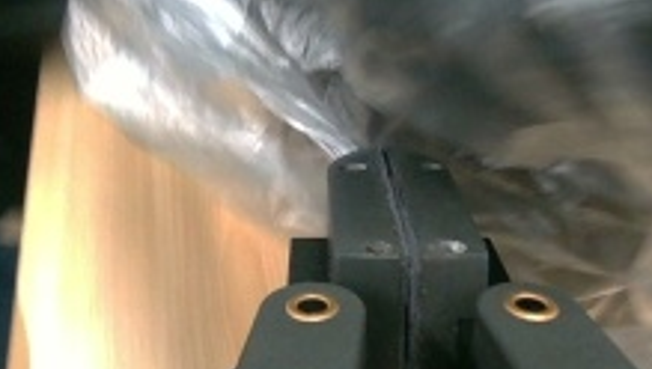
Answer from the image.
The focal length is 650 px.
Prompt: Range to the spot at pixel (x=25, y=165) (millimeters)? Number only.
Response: 539

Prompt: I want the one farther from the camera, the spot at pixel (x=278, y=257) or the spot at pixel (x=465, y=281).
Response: spot at pixel (x=278, y=257)

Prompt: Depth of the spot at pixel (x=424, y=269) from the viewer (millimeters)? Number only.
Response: 82

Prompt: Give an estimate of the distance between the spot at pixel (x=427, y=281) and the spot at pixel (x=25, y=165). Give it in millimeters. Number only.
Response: 527

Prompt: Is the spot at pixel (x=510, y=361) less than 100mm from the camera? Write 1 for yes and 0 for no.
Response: 1

